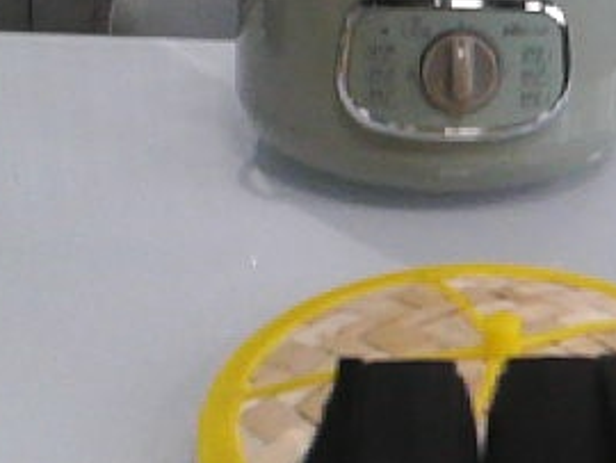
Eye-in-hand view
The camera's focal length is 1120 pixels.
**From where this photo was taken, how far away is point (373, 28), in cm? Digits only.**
56.6

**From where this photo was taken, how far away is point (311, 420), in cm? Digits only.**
40.7

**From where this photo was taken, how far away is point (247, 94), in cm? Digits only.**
65.4

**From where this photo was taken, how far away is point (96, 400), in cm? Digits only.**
47.2

